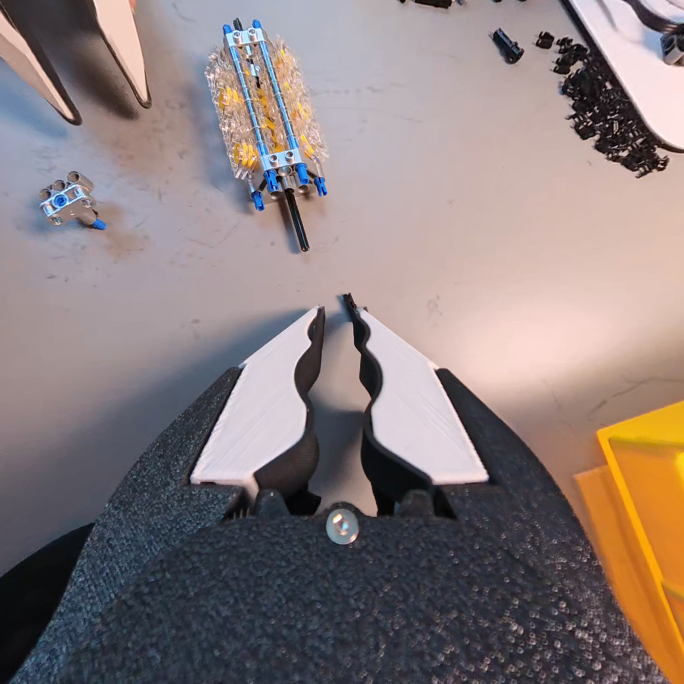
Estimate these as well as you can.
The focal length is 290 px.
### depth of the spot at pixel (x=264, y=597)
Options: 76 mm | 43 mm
43 mm

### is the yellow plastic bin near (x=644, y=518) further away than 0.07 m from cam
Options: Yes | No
Yes

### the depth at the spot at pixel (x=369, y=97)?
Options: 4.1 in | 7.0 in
7.0 in

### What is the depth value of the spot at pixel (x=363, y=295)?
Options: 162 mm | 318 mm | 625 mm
162 mm

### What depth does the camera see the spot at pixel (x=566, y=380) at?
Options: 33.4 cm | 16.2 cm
16.2 cm

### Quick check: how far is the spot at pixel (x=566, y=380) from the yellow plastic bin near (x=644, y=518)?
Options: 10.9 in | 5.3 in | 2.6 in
2.6 in

